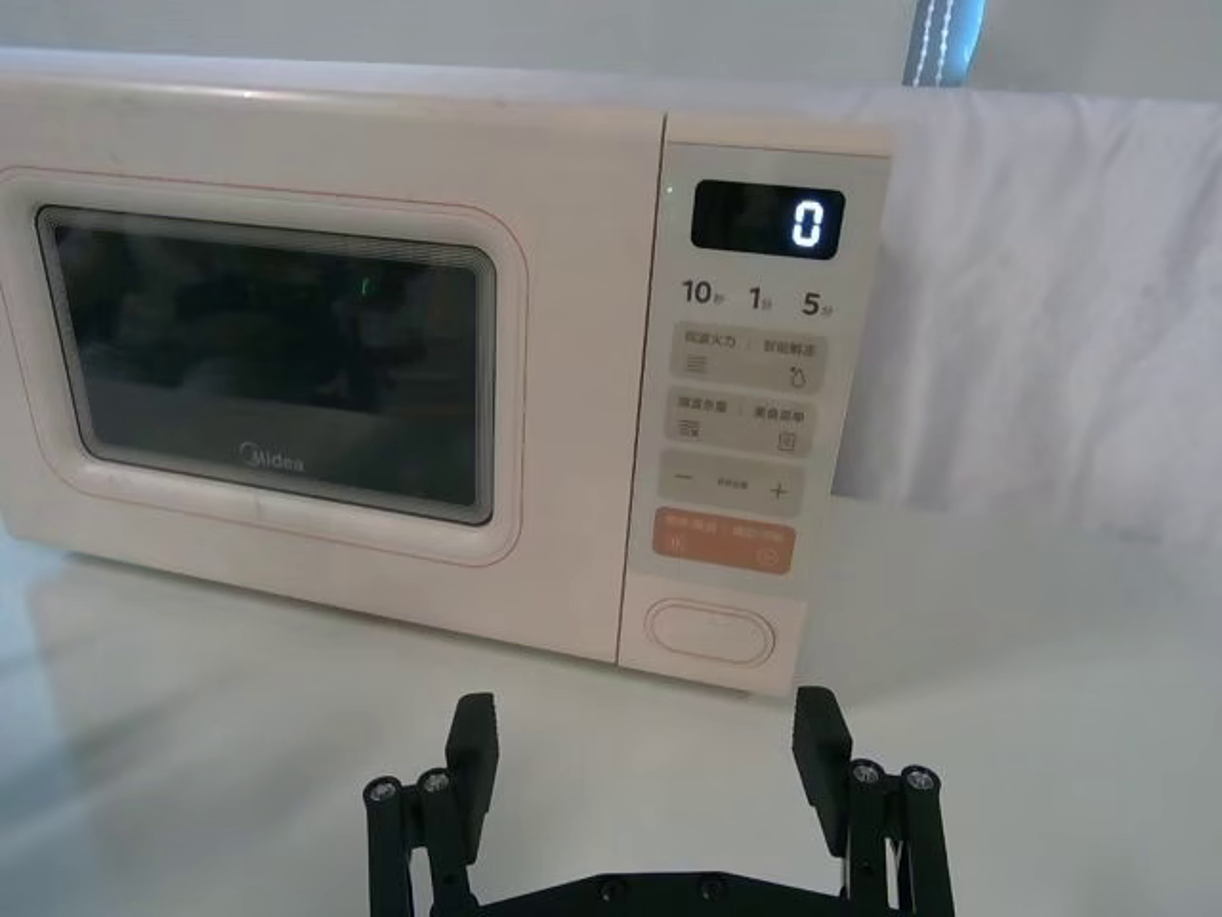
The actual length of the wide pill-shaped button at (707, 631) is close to 2 in.
